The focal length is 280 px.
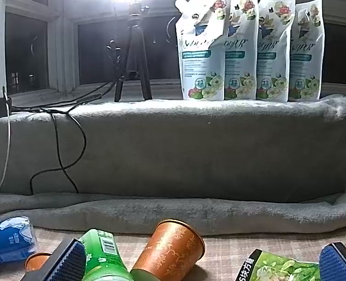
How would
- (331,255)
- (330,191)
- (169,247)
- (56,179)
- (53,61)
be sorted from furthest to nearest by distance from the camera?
(53,61), (56,179), (330,191), (169,247), (331,255)

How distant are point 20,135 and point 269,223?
1.503ft

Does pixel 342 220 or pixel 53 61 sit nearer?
pixel 342 220

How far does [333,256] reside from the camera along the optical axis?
89 mm

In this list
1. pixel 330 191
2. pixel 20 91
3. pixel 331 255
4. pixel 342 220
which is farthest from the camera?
pixel 20 91

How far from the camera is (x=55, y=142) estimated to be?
468mm

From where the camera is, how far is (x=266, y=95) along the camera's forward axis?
54.0 cm

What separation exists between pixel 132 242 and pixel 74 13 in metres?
1.089

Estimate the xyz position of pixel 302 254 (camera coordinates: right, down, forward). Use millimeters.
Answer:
(183, 163, 352)

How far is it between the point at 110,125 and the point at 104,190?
116mm

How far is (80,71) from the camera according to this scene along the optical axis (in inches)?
49.09

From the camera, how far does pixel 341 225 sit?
0.376 m

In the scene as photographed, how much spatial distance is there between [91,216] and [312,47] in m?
0.521

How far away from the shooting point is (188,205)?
0.434 meters

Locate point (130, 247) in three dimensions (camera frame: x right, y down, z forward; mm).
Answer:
(-67, 162, 407)

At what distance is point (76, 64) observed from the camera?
122.1 centimetres

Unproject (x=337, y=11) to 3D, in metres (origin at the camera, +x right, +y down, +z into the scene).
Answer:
(0.720, -0.605, 1.028)

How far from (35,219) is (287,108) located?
1.555ft

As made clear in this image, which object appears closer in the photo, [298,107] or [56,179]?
[298,107]

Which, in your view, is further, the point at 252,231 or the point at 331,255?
the point at 252,231

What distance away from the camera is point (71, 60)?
1.195 metres

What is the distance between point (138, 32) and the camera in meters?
0.519

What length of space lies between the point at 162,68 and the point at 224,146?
854 mm
